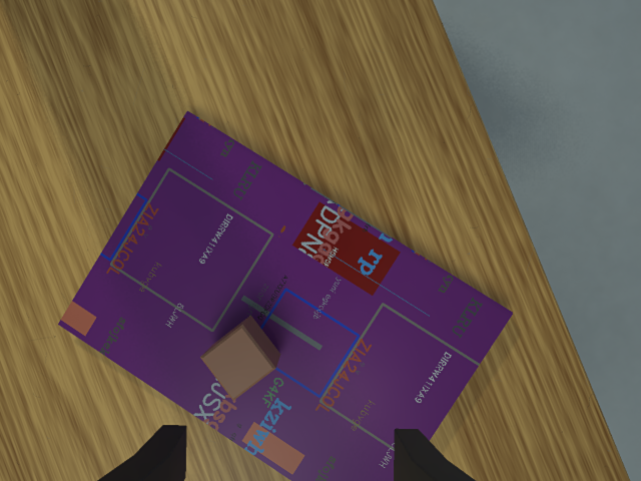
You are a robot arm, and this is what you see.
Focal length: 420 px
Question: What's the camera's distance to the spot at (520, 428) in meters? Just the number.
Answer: 0.277

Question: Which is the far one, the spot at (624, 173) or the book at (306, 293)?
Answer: spot at (624, 173)

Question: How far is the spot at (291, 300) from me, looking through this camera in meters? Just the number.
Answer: 0.266

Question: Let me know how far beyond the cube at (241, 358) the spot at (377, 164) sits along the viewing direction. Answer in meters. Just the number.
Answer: 0.041

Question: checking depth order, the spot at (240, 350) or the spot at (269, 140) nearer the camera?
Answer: spot at (240, 350)

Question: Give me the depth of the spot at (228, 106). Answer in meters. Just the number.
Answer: 0.275

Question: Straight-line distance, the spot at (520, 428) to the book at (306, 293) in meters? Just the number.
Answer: 0.162

